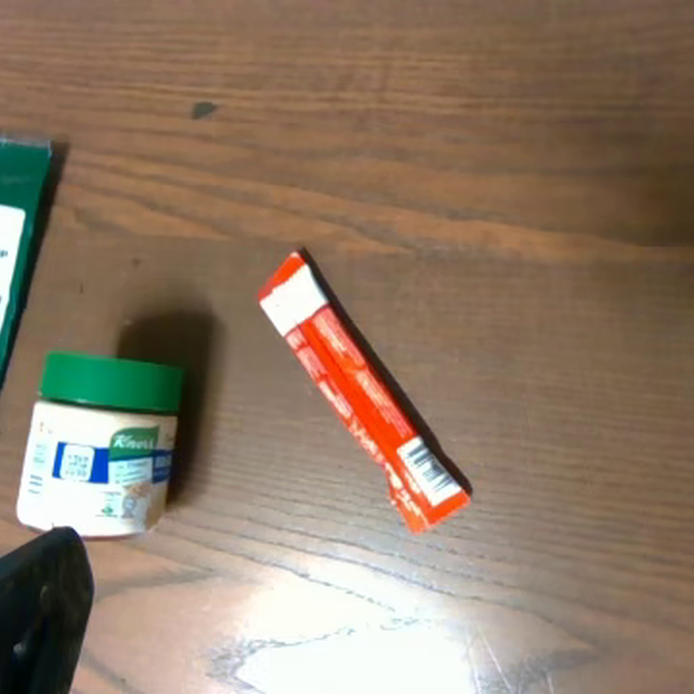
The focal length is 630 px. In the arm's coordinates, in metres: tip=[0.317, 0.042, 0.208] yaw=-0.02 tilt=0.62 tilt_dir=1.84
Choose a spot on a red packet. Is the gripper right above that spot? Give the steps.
Red packet: at (428, 498)
Spot straight below the gripper: (482, 487)
Error right in the picture ≈ -0.025 m
Error up in the picture ≈ -0.005 m
Picture right, in the arm's axes = (cos(yaw), sin(yaw)) = (cos(-0.02), sin(-0.02)) = (1.000, -0.020)
Picture up, in the arm's axes = (-sin(yaw), cos(yaw)) = (0.020, 1.000)
Move = error right × picture right + error up × picture up = -0.025 × (1.000, -0.020) + (-0.005) × (0.020, 1.000) = (-0.025, -0.005) m
Target = tip + move = (0.317, 0.042) + (-0.025, -0.005) = (0.292, 0.037) m
Length of the move = √((-0.025)² + (-0.005)²) = 0.025 m
Lined up (within 0.02 m)? 0.025 ≥ 0.02, so no
